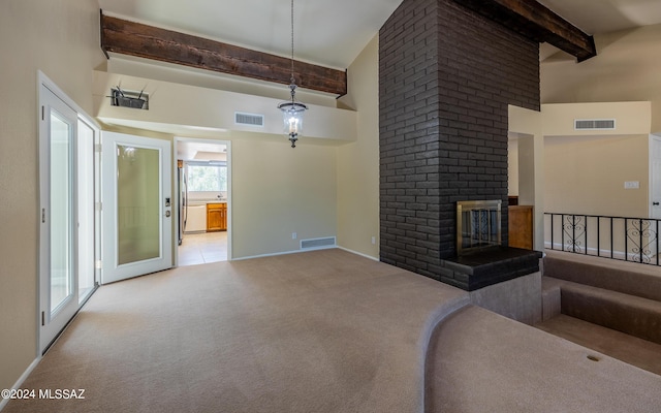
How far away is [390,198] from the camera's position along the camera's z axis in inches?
175

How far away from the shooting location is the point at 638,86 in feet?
16.5

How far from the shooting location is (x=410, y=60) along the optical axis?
4035 millimetres

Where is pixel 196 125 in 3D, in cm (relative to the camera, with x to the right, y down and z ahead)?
(-185, -112, 395)

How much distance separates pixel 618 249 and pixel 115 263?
8.42 m

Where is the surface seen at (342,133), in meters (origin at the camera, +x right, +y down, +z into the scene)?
(0.21, -1.30, 5.09)

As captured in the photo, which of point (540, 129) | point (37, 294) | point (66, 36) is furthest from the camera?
point (540, 129)

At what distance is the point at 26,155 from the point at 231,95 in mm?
2678

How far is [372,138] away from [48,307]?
14.4ft

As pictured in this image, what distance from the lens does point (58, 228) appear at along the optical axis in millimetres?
2521

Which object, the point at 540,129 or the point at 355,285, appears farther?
the point at 540,129

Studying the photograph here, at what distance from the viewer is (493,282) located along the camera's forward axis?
3504 millimetres

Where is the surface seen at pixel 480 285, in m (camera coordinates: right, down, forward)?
(1.78, 0.93, 3.38)

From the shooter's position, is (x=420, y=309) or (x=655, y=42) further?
(x=655, y=42)

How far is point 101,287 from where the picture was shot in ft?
11.8

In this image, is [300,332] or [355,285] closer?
[300,332]

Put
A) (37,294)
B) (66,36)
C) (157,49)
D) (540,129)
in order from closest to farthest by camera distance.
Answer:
1. (37,294)
2. (66,36)
3. (157,49)
4. (540,129)

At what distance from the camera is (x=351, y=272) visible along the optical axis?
4121mm

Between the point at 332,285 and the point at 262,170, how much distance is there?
2663 millimetres

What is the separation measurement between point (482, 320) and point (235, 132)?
13.2 ft

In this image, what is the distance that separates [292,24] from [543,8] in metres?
3.79

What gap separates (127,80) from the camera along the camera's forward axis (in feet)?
11.8

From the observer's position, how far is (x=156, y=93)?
372 centimetres
